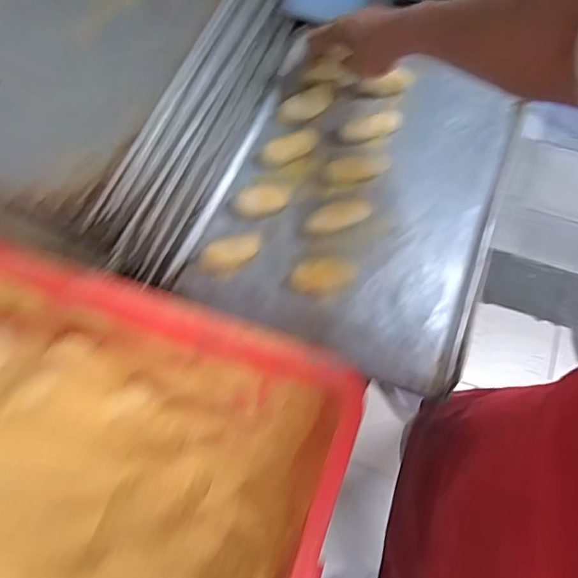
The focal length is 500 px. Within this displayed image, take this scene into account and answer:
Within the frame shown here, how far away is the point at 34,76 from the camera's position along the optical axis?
469 mm

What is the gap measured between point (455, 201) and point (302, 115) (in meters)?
0.226

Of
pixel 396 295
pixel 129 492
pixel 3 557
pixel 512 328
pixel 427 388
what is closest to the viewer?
pixel 3 557

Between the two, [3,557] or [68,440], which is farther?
[68,440]

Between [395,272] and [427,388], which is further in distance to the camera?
[395,272]

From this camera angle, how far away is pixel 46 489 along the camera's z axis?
0.439 metres

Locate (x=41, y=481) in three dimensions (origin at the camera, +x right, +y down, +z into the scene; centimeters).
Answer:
(-21.7, 16.9, 44.0)

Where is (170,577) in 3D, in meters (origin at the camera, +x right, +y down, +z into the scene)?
(-0.102, 0.247, 0.430)

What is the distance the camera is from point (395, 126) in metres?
0.657

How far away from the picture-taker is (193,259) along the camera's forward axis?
568 mm

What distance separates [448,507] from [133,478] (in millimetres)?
286

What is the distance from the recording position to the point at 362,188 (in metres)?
0.618

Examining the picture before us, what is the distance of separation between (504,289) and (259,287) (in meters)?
1.217

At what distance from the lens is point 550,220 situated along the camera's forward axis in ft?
5.674

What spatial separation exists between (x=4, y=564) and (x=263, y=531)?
0.695ft

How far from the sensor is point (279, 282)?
1.846ft

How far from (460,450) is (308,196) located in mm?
327

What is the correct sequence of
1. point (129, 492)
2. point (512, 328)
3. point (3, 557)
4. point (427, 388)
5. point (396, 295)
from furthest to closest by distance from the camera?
point (512, 328) > point (396, 295) > point (427, 388) > point (129, 492) > point (3, 557)

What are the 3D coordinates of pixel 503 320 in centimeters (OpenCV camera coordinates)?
(62.9, 9.3, 147.6)

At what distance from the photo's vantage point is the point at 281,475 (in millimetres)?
482

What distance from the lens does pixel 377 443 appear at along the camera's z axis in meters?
1.318

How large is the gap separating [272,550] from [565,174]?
170.2cm

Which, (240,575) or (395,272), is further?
(395,272)
